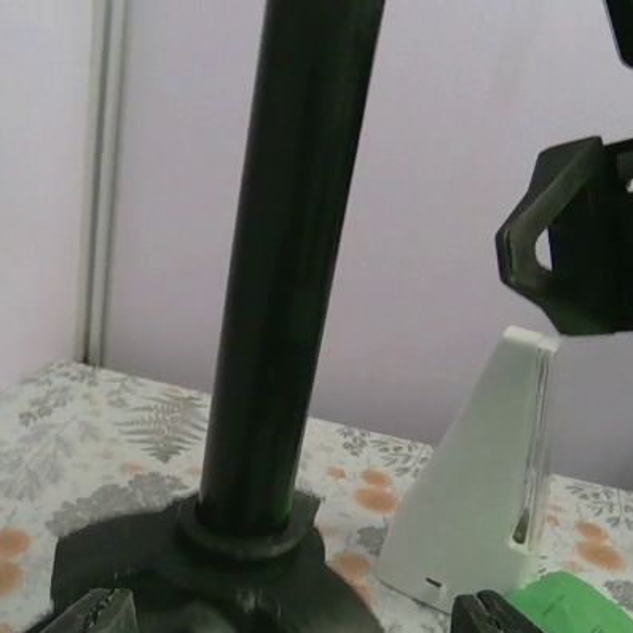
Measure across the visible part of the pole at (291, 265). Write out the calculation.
True span ≈ 1.9 cm
Opposite edges: (231, 254), (331, 273)
Span in the image = √((331 - 231)² + (273 - 254)²) = 102 px
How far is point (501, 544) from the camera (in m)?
0.46
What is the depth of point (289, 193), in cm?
12.2
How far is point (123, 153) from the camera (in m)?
0.78
